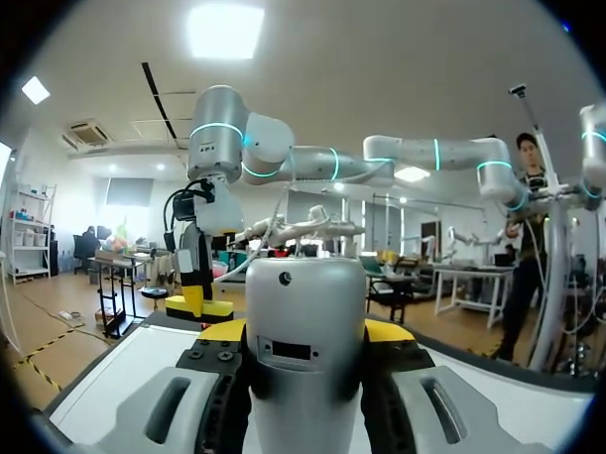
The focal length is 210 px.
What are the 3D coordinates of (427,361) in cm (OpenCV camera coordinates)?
(4.8, 5.2, 5.8)

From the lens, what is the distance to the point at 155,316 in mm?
406

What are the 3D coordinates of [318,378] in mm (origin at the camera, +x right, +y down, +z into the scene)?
(6, 60, 67)

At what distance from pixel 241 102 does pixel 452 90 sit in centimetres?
236.6

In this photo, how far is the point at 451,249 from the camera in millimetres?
3028

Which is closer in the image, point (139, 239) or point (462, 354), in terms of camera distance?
point (462, 354)

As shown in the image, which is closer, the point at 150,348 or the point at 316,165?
the point at 150,348

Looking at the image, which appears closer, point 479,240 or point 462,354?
point 462,354

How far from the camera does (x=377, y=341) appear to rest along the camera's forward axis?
0.081 m

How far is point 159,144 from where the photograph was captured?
2.948m

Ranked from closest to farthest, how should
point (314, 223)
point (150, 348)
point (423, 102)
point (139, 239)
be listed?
point (150, 348), point (314, 223), point (423, 102), point (139, 239)

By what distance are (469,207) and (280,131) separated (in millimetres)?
5288

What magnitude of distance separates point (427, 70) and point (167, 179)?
5022 millimetres

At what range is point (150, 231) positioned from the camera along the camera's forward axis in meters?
3.679

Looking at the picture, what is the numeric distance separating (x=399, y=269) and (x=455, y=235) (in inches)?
59.49

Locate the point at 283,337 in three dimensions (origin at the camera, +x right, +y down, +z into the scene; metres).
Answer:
(-0.008, 0.042, 0.072)

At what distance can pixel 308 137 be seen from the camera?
9.885 feet

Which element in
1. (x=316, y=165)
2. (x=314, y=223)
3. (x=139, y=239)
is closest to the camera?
(x=316, y=165)

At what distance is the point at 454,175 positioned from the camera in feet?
11.761

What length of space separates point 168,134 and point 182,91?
119.3 cm

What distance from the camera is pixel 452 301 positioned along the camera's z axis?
9.300ft

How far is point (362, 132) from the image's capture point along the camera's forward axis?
8.928 feet

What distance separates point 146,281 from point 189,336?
12.698ft
